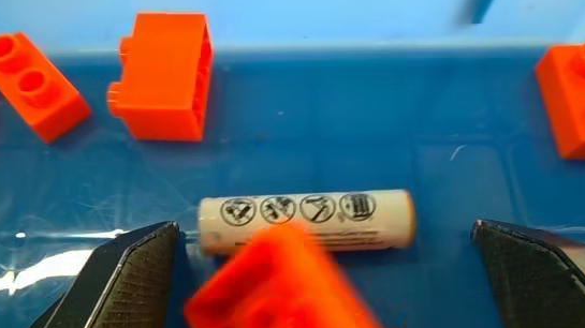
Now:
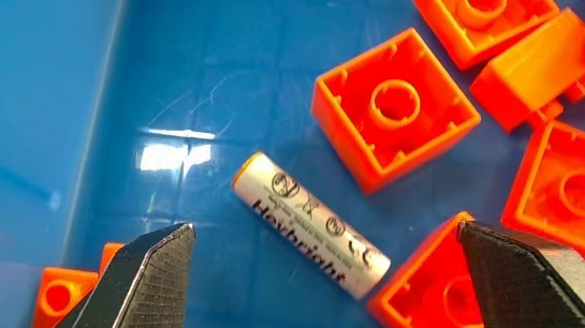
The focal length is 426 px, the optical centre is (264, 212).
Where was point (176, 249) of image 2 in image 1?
on the gripper
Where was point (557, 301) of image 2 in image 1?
on the gripper
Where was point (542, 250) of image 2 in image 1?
on the gripper
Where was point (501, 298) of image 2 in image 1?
on the gripper
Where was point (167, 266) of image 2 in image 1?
on the gripper
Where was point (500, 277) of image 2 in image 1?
on the gripper
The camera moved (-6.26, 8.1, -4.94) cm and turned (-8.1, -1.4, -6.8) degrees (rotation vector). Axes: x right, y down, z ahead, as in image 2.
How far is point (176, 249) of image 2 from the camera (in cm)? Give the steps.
Match in image 1: it moves with the camera, so can't triangulate
Depth: about 9.0 cm
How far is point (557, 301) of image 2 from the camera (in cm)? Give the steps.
Match in image 1: it moves with the camera, so can't triangulate
Depth: about 6.5 cm
